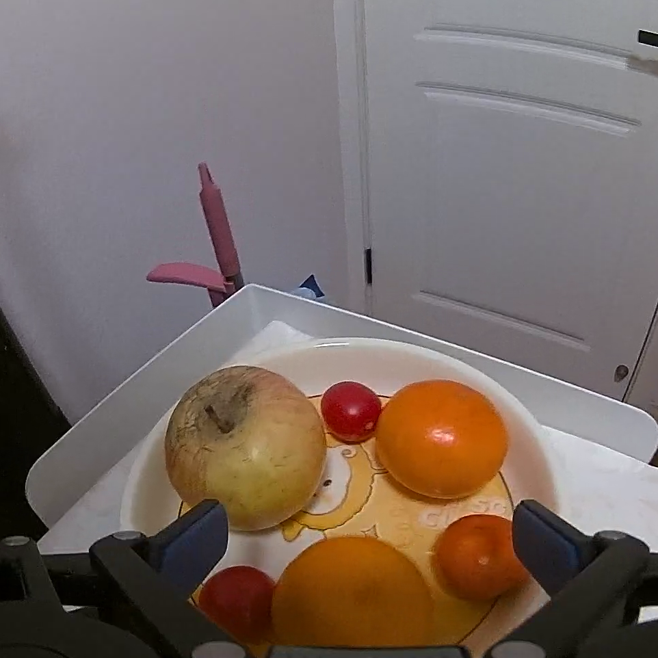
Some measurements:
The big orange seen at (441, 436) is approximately 58 millimeters in width.
